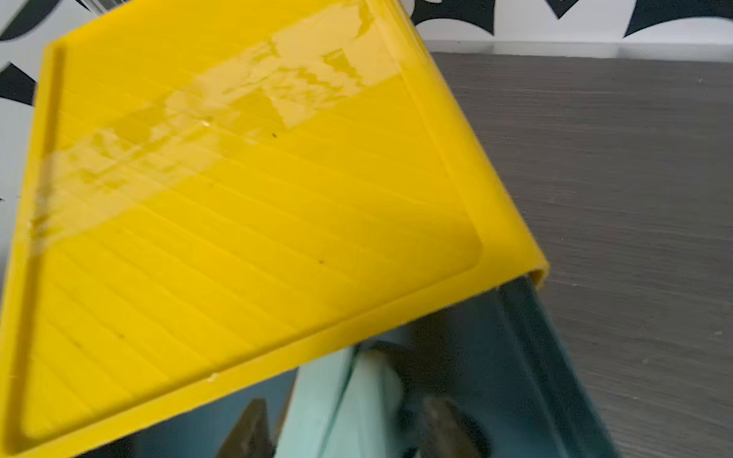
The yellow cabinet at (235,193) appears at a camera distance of 146 millimeters.
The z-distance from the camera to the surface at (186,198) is 151 millimeters.
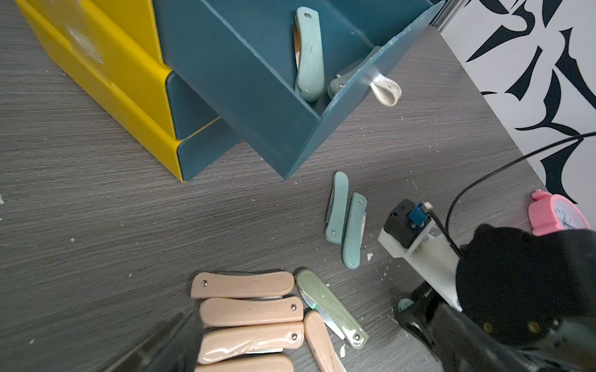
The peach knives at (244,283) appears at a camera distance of 255 millimeters.
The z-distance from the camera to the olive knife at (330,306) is 270 millimeters.
